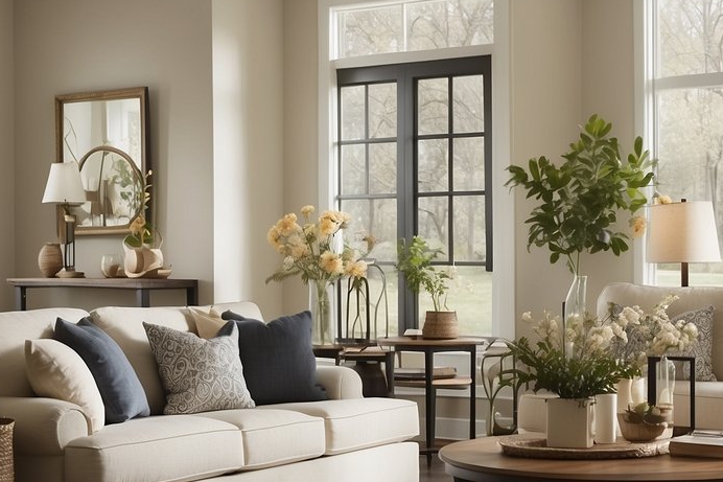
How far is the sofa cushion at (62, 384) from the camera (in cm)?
450.0
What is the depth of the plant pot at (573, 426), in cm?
433.6
